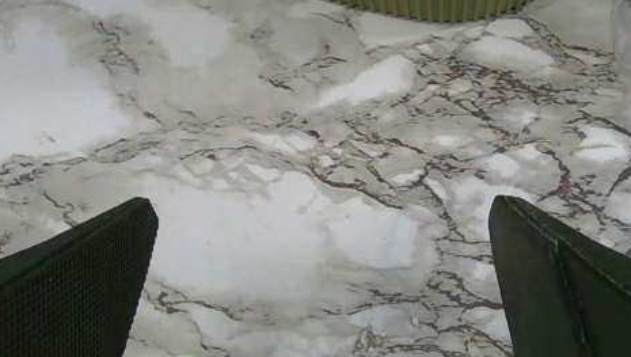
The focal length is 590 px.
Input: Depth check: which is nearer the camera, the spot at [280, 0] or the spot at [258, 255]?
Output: The spot at [258, 255]
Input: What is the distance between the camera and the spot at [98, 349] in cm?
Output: About 12.3 cm
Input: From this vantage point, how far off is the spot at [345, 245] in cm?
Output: About 20.5 cm
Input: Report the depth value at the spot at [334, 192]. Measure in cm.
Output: About 21.5 cm
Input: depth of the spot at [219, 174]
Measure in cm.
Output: About 22.7 cm
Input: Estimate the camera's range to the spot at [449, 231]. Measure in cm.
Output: About 20.0 cm
